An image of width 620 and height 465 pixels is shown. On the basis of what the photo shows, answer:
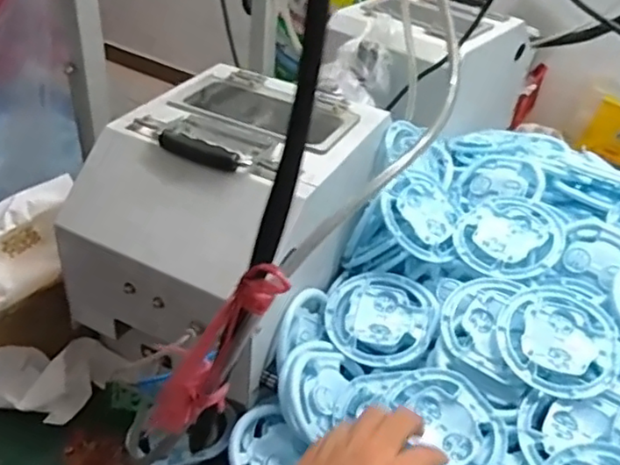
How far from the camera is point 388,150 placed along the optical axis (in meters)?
0.664

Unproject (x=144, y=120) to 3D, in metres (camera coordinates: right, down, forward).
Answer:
(-0.159, -0.107, 0.587)

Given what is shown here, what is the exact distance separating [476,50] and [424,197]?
32.3cm

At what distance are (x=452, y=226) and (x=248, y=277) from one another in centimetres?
37.3

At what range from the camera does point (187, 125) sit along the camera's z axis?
58.7 centimetres

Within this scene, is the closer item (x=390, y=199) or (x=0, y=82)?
(x=390, y=199)

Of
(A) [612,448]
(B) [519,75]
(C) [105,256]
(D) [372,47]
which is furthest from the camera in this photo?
(B) [519,75]

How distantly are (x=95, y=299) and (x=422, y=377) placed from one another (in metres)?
0.338

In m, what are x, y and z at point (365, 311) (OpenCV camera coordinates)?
(0.054, 0.077, 0.609)

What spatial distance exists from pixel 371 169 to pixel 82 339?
1.214 ft

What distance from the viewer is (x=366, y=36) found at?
87.8cm

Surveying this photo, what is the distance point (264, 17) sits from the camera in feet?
3.136

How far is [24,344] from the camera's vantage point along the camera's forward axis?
638mm

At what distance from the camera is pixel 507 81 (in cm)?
100.9

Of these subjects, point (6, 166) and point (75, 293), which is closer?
point (75, 293)

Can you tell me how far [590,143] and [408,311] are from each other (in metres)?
1.671

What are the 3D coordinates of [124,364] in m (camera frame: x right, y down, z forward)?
(-0.213, 0.151, 0.702)

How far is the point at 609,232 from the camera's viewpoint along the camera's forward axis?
2.059 ft

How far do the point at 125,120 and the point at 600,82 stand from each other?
6.293 feet

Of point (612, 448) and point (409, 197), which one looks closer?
point (612, 448)

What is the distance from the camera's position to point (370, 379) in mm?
554

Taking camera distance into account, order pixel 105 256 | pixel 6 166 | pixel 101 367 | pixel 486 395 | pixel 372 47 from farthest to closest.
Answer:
pixel 6 166
pixel 372 47
pixel 101 367
pixel 105 256
pixel 486 395

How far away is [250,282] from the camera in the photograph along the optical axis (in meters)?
0.333
